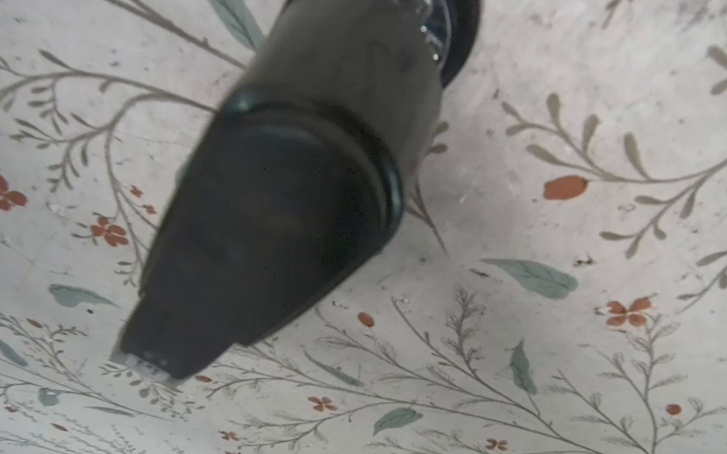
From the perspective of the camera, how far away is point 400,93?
0.061m

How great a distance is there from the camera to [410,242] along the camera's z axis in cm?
14.5

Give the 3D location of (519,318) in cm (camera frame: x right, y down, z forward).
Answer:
(5.5, 3.0, 15.7)

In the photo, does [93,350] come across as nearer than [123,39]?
No

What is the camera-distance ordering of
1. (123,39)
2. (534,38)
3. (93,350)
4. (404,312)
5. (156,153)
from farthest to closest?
(93,350)
(404,312)
(156,153)
(123,39)
(534,38)

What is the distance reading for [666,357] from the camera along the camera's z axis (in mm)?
155

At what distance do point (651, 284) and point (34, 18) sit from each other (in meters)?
0.180

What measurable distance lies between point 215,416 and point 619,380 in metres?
0.199

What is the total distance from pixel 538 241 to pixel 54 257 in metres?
0.175

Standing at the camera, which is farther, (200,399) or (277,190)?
(200,399)

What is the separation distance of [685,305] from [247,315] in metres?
0.135

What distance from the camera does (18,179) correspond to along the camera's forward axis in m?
0.162

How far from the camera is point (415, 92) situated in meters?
0.064

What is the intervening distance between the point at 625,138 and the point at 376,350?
115 millimetres

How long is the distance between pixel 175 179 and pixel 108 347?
0.380ft

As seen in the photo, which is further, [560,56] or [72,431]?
[72,431]

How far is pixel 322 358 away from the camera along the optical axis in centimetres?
19.5

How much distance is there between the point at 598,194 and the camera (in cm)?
12.2

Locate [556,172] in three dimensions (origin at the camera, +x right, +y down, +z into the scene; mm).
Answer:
(51, -13, 121)

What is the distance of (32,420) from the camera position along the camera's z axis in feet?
0.966

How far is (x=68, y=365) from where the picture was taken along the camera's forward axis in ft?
0.784

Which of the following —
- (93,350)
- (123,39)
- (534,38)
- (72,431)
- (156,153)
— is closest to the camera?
(534,38)

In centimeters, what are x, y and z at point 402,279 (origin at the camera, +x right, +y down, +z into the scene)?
(1.4, 1.7, 15.6)
